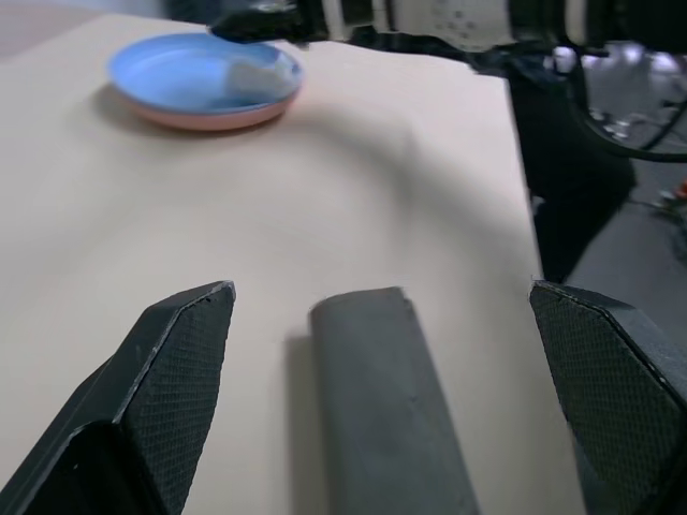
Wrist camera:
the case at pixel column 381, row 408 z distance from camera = 192 mm
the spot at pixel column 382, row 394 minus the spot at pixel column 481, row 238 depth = -138 mm
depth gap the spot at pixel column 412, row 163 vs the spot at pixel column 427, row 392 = 204 mm
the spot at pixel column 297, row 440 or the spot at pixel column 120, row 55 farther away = The spot at pixel column 120, row 55
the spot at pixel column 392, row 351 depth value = 214 mm
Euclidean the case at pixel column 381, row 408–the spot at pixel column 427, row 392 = 25 mm
